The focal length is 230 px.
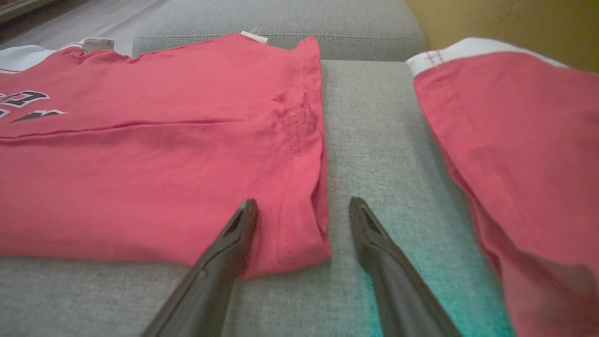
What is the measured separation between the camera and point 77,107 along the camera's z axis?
0.159 metres

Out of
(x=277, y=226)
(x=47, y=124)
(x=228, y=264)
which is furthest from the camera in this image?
(x=47, y=124)

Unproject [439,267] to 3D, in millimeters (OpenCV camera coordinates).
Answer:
(54, 31, 89)

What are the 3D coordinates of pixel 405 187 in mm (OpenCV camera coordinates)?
(52, 0, 113)

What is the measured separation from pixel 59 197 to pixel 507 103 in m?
0.212

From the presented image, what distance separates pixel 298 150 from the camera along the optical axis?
0.119 metres

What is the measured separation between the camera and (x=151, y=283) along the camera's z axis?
3.31 inches

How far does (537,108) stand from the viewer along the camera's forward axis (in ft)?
0.308

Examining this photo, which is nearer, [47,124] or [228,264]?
[228,264]

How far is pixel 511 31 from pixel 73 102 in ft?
1.576

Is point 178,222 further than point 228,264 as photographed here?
Yes

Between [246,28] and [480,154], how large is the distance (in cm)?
40.9

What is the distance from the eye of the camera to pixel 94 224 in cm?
9.5

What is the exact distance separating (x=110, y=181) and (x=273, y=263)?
0.093 metres

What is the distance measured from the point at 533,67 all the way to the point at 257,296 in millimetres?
166

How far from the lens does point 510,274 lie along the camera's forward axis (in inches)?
2.77

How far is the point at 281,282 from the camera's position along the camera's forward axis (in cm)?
8.6

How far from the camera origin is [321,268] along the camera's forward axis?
0.289 ft

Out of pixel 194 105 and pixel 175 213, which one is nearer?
pixel 175 213

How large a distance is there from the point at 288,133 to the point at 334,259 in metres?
0.069

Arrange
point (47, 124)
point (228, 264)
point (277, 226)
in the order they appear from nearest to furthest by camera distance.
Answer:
point (228, 264) < point (277, 226) < point (47, 124)

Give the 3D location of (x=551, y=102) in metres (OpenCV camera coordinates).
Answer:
(0.109, -0.037, 0.095)

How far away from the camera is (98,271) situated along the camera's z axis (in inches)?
3.40
